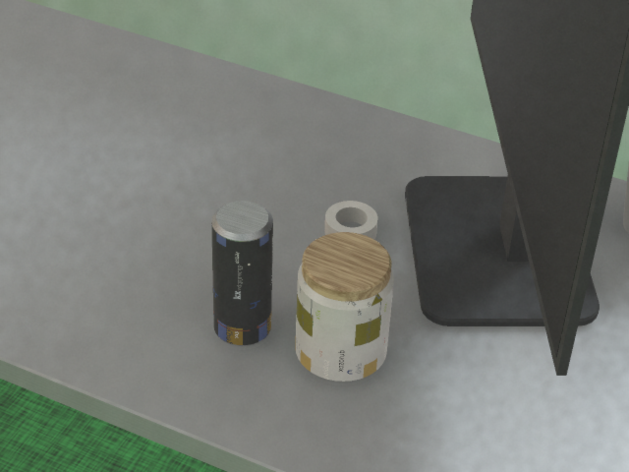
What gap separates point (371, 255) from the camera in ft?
3.692

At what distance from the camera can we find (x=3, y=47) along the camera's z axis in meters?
1.559

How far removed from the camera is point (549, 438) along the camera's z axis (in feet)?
3.686

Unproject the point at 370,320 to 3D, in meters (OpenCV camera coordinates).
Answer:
(0.047, 0.072, 1.116)

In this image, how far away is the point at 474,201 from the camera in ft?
4.434

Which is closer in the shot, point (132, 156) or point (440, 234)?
point (440, 234)

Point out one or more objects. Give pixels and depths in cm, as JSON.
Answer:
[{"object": "can", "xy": [242, 272], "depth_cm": 113.1}]

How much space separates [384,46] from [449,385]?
76.5cm

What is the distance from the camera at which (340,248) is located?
3.709 feet

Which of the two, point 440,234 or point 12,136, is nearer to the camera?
point 440,234

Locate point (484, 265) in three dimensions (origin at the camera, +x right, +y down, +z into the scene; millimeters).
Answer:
(165, 29, 1275)

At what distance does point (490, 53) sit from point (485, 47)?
3.5 centimetres

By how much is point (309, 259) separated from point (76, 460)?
111.1 centimetres

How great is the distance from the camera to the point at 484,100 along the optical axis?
1799 mm

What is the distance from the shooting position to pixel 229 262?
3.692ft

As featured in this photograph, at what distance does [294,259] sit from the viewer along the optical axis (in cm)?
128.8

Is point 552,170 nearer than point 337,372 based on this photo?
Yes

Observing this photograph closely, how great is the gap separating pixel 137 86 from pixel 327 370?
50.8cm
